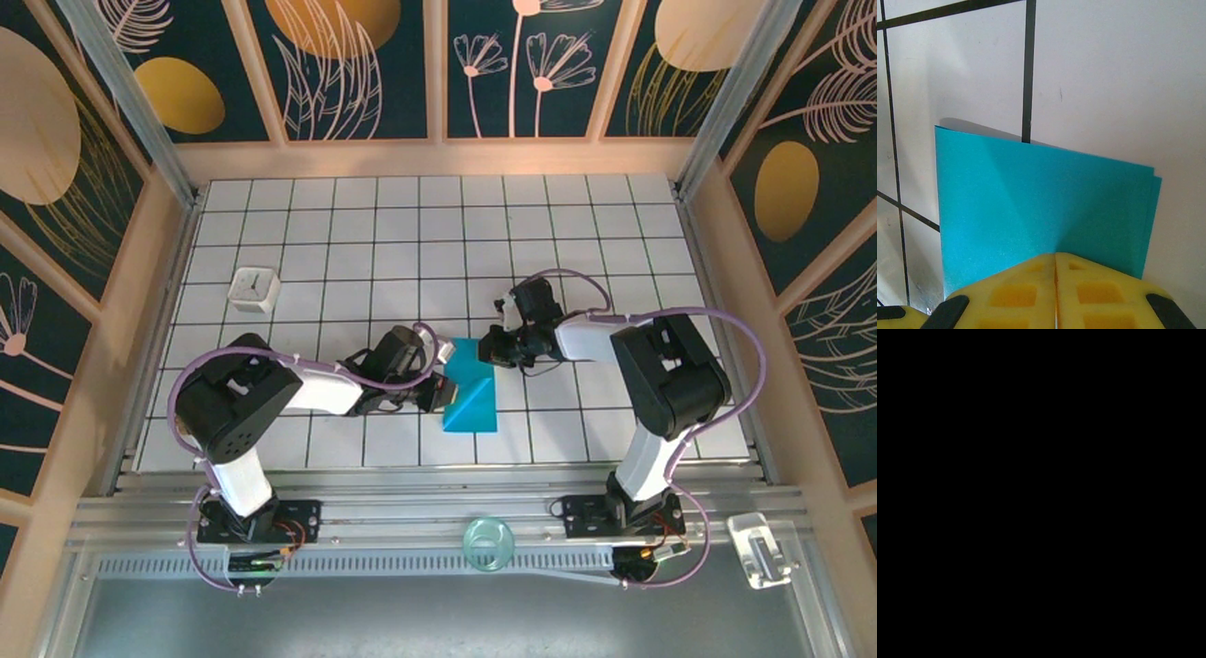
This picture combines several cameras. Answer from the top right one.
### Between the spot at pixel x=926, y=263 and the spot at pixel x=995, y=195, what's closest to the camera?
The spot at pixel x=995, y=195.

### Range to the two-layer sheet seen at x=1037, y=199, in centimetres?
About 9.3 cm.

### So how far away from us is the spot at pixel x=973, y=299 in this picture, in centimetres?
About 6.3 cm.

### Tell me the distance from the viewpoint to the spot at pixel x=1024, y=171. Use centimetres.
About 9.4 cm.

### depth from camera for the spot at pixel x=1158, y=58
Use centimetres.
About 6.3 cm.

